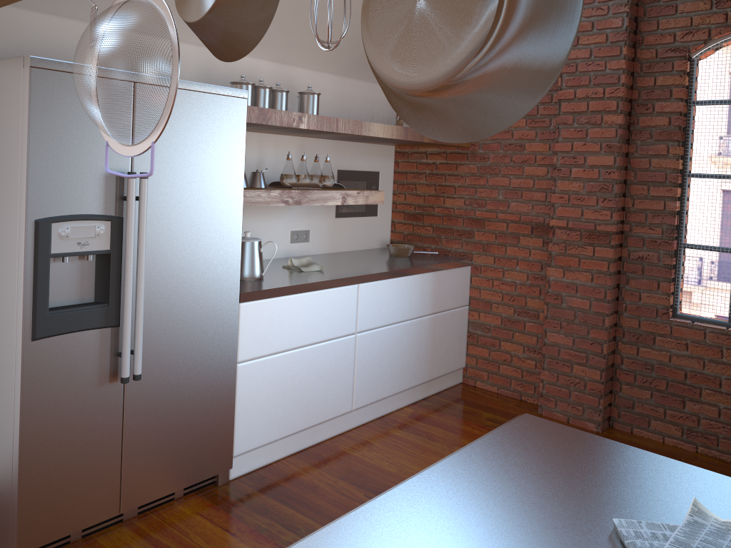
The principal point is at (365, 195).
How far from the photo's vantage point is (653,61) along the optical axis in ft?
11.7

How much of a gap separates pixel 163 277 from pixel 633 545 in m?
2.00

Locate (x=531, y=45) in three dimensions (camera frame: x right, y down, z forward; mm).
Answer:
(147, -133, 557)

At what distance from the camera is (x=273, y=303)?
2.97 m

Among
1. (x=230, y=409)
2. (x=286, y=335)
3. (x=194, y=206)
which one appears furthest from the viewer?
(x=286, y=335)

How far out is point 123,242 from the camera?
7.76ft

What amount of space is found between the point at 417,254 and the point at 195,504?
226 cm

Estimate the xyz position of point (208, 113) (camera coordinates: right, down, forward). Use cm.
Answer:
(-65, -34, 262)

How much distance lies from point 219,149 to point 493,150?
2140 millimetres

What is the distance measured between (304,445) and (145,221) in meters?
1.54

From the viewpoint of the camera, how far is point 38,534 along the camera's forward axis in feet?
7.21

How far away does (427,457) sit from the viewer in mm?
3191

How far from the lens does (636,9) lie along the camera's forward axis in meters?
3.59

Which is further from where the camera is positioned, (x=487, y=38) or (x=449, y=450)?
(x=449, y=450)

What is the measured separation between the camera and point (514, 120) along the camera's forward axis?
60 centimetres

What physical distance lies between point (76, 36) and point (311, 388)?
2.04 m

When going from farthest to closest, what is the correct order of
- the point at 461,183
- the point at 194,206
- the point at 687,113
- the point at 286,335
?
the point at 461,183 > the point at 687,113 > the point at 286,335 > the point at 194,206

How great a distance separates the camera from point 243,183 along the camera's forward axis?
278 cm

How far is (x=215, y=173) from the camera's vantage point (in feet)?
8.74

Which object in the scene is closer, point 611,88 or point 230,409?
point 230,409

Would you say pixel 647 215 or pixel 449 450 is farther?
pixel 647 215

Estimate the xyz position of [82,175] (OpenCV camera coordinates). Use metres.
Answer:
(-1.01, -0.07, 2.23)

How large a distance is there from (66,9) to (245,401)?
195 cm
